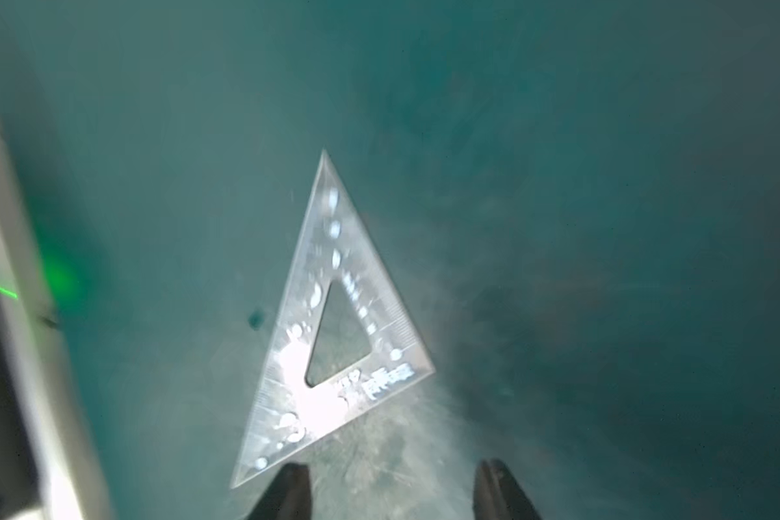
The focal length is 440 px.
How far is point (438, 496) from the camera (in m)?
0.15
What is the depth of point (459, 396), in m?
0.16
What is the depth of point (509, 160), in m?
0.17
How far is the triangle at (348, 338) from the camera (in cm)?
17.4
